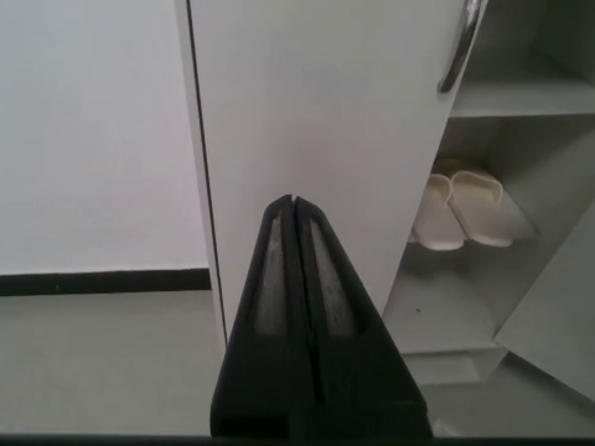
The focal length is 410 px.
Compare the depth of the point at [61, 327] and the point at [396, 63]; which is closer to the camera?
the point at [396, 63]

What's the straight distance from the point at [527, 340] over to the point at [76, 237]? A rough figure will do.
95 centimetres

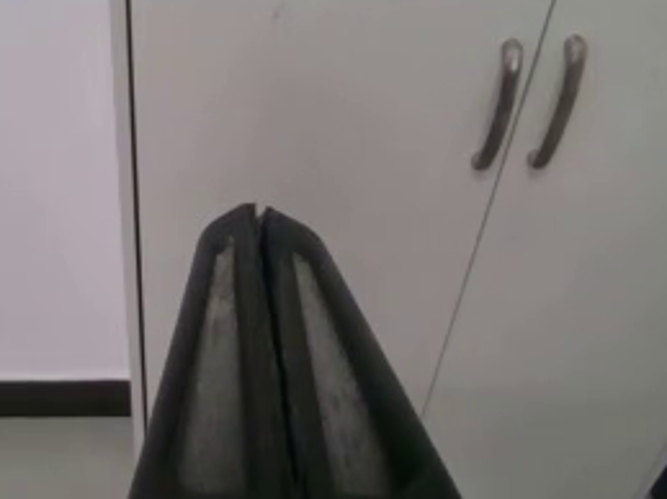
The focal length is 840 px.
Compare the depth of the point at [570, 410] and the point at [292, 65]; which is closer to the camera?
the point at [292, 65]

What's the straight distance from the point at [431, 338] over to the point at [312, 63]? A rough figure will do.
31 centimetres

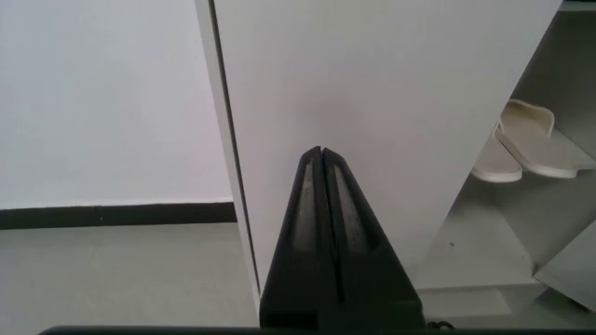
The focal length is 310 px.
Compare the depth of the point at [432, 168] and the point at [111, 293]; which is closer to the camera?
the point at [432, 168]

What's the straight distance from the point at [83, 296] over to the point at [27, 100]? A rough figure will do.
44 centimetres

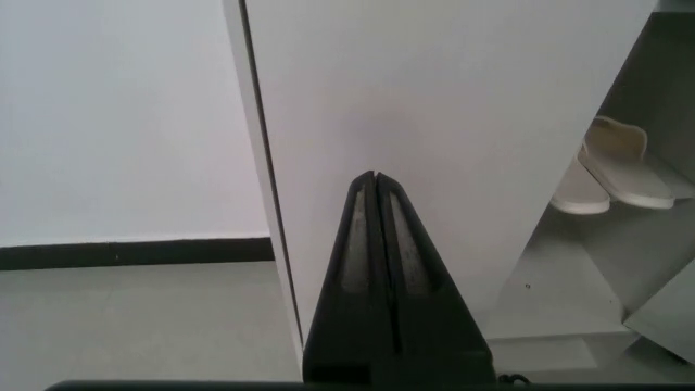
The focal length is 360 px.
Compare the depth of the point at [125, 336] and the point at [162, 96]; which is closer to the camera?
the point at [162, 96]

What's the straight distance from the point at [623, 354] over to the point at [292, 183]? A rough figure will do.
77 centimetres

